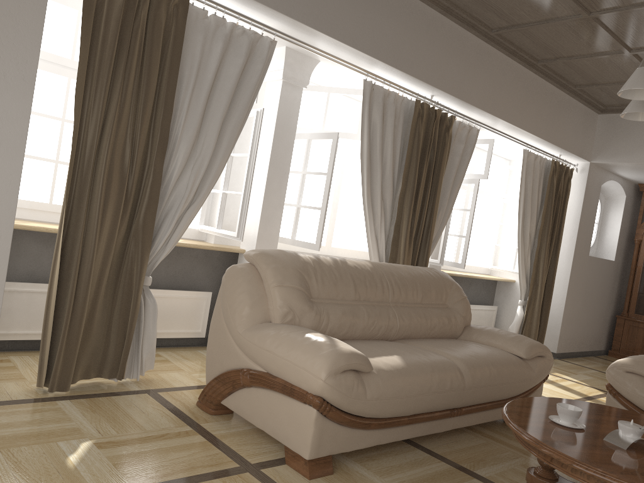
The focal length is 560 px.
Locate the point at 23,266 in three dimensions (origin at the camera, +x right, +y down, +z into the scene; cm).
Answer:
(-184, 16, 344)

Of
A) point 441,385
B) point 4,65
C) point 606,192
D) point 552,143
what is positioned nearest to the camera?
point 4,65

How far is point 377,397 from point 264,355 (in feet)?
1.83

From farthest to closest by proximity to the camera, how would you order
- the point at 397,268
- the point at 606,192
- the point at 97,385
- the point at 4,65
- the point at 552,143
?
the point at 606,192, the point at 552,143, the point at 397,268, the point at 97,385, the point at 4,65

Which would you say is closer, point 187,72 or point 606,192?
point 187,72

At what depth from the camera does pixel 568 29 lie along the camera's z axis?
4.35m

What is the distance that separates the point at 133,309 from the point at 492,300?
5.15m

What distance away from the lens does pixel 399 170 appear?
4.53 metres

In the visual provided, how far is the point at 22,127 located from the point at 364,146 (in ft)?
7.88

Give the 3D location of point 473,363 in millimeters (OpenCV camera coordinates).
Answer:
(857, 686, 3146)

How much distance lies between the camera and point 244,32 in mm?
3415

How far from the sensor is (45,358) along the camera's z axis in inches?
112

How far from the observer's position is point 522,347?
3.58m

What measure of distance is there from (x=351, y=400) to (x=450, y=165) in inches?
122

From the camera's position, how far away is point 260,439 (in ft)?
8.86

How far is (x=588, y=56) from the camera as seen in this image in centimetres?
481

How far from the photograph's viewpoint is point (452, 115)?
4784 millimetres

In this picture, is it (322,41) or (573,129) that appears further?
(573,129)

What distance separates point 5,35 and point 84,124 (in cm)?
54

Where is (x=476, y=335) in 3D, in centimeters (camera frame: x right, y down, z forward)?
(106, 64, 382)

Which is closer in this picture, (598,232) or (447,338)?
(447,338)

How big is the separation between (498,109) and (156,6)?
10.6ft

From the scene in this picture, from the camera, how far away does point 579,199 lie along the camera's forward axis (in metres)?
6.46
